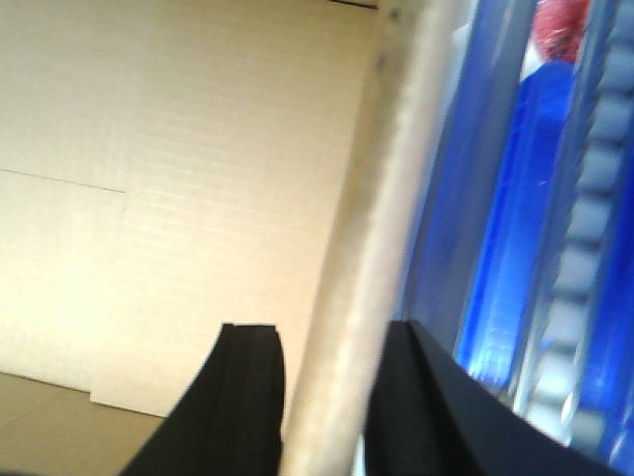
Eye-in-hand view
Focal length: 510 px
Q1. Which of the surface at [621, 12] and the surface at [215, 34] is the camera farther from?
[A] the surface at [215, 34] [B] the surface at [621, 12]
A1. [B]

Q2. Can you tell if the surface at [581, 115] is more than 20 centimetres away from the camera?
[A] Yes [B] No
A2. [A]

Q3. Compute the depth of the surface at [19, 135] in camera coordinates.
[A] 63.8 centimetres [B] 133.2 centimetres [C] 14.7 centimetres [D] 30.6 centimetres
A3. [D]

